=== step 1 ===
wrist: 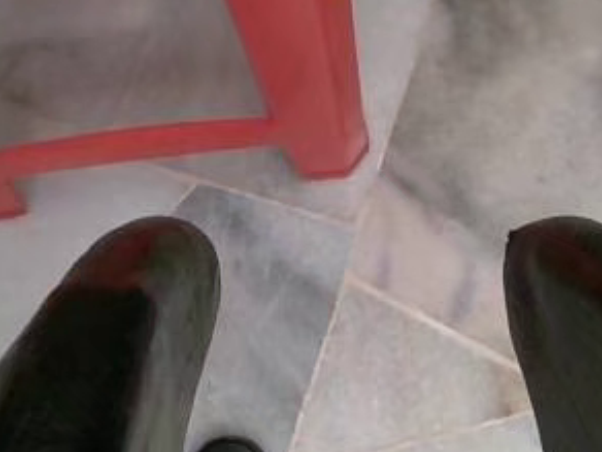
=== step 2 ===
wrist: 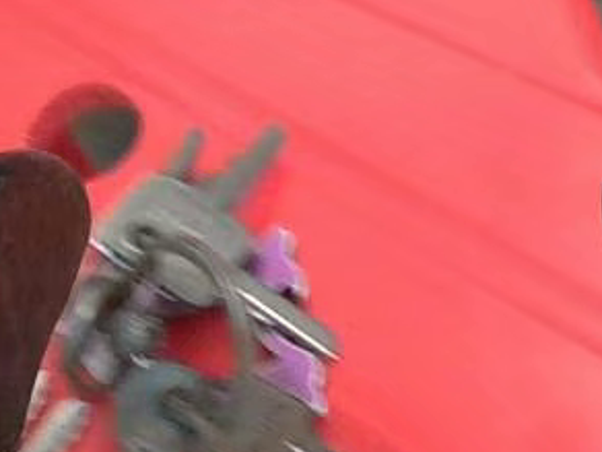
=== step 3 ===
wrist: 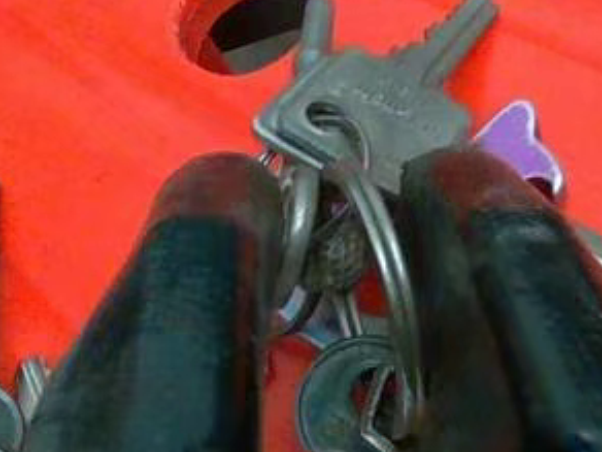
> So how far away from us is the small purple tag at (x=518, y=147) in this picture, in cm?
Roughly 11.4 cm.
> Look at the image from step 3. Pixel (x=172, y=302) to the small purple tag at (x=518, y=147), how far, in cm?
About 6.5 cm apart.
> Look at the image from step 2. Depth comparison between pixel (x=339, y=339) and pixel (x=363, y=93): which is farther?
Pixel (x=363, y=93) is farther.
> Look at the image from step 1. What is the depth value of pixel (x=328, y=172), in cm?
About 66.4 cm.
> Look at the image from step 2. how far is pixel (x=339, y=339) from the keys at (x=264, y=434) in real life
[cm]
The distance is about 2.6 cm.
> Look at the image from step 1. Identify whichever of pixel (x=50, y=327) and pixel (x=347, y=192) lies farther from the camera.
I'd go with pixel (x=347, y=192).
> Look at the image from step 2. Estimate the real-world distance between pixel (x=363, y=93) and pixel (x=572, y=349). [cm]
That's roughly 7.6 cm.
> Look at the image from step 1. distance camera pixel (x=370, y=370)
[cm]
I'd say 65.9 cm.
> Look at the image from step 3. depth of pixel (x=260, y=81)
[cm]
14.4 cm.
